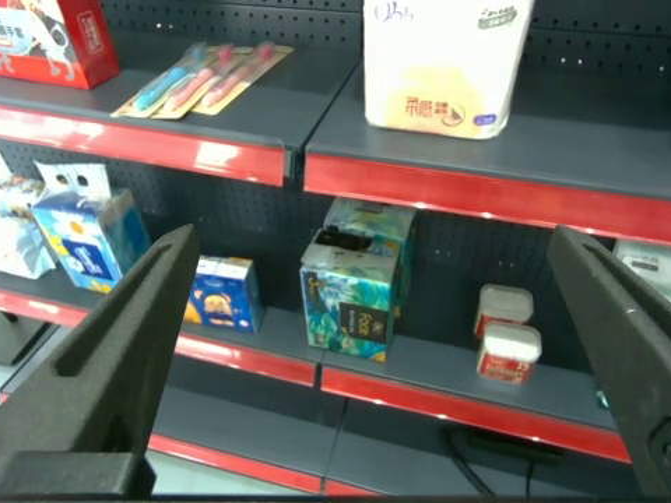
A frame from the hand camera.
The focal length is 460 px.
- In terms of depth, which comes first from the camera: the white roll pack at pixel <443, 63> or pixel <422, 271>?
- the white roll pack at pixel <443, 63>
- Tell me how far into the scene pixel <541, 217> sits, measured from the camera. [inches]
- 17.6 in
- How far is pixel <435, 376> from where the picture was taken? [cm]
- 72.0 cm
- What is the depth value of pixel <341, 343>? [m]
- 0.733 m
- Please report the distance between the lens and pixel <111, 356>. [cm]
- 8.3 cm
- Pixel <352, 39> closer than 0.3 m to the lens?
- no
